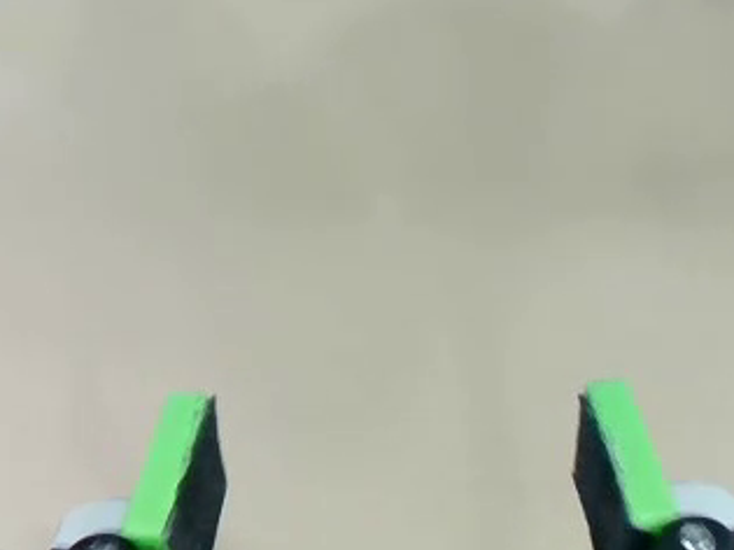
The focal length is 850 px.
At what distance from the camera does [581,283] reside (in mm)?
421

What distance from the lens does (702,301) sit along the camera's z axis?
415 millimetres

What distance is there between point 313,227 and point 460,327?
0.304ft

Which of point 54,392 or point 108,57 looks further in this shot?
point 108,57

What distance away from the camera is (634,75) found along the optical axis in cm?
48.4

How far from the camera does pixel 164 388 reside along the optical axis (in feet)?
1.302

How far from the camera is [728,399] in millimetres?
390

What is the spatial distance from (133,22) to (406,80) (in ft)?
0.592

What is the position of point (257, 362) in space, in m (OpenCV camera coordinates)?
(-0.053, 0.042, 0.404)

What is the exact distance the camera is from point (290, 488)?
1.230ft

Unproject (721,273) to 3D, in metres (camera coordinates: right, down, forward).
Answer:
(0.187, 0.002, 0.422)

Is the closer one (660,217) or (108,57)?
(660,217)

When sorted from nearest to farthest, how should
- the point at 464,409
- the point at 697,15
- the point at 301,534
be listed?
1. the point at 301,534
2. the point at 464,409
3. the point at 697,15

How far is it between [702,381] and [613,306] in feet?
0.193

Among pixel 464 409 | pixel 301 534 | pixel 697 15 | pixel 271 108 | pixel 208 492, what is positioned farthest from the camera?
pixel 697 15

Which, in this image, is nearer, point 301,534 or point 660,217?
point 301,534

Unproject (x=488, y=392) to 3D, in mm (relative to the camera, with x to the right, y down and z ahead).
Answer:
(57, 56, 395)

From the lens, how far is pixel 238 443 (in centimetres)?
38.4

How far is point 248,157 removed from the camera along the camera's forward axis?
459 millimetres

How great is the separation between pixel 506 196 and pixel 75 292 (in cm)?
23.2

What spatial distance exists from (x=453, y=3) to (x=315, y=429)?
0.930ft

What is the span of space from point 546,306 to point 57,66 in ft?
1.073

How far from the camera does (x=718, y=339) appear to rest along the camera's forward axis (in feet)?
1.329
